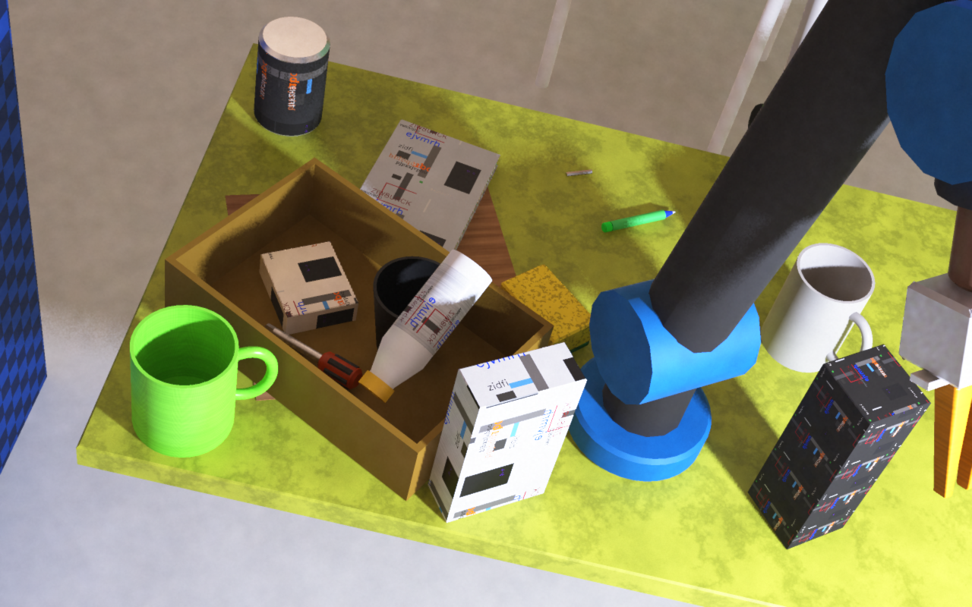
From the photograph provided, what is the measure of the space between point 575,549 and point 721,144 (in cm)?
165.7

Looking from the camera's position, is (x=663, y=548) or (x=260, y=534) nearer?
(x=663, y=548)

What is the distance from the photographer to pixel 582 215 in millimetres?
1475

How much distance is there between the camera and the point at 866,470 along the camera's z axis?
3.845 ft

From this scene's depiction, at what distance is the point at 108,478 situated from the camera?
202.7 centimetres

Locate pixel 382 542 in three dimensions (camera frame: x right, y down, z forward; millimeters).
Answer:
(-155, 359, 2038)

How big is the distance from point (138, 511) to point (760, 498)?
1.076 m

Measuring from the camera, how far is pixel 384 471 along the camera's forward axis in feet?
3.913

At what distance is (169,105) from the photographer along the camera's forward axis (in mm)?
2572

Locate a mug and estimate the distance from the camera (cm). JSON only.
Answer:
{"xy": [188, 360], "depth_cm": 122.2}

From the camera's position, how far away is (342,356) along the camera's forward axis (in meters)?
1.286

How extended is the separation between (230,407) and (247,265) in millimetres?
203

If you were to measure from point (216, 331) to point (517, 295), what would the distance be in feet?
1.001

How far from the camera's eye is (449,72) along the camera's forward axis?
2781 mm

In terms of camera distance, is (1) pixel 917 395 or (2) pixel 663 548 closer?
(1) pixel 917 395

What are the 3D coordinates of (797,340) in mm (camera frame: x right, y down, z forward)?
(310, 37, 1353)

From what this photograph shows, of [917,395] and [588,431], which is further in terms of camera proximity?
[588,431]

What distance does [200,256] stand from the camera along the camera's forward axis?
1.265 m
